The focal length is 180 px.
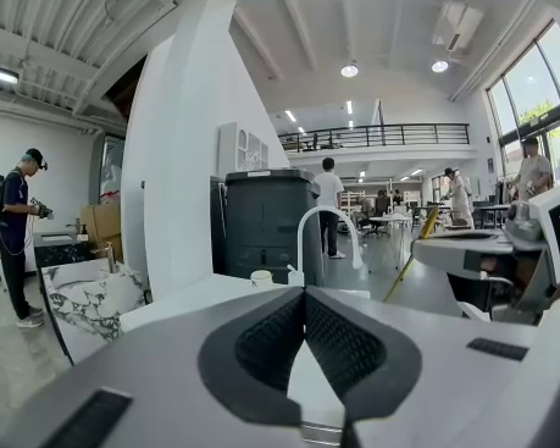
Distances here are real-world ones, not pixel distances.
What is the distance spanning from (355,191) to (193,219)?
615.7 centimetres

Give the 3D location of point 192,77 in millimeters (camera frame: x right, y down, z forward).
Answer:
(-437, -671, 674)

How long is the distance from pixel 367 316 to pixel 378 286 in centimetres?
202.5

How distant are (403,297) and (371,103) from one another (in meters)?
5.963

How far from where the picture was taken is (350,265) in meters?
2.447

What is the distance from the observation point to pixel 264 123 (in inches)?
121.11

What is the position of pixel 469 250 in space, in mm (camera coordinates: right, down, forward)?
(164, 30, 115)

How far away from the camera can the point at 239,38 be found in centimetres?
337.8

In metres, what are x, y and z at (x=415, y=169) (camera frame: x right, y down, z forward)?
(4.562, -1.758, 5.055)

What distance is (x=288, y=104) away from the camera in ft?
17.542

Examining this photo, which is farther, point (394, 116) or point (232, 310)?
point (394, 116)

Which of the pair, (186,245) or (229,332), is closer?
(229,332)

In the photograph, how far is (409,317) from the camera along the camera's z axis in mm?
66

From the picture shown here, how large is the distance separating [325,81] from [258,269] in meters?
6.327

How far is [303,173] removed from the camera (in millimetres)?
945

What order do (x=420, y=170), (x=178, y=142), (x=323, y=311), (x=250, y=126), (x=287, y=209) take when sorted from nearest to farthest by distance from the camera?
(x=323, y=311)
(x=178, y=142)
(x=287, y=209)
(x=250, y=126)
(x=420, y=170)

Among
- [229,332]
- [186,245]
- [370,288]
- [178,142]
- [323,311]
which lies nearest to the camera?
[229,332]

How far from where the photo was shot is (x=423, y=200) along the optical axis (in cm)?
500.1

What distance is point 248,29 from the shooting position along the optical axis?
3199 millimetres

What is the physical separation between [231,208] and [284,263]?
442 mm

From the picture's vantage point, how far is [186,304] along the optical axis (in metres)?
0.588

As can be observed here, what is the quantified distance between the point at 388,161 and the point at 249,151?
15.694 feet

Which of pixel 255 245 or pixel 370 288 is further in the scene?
pixel 370 288
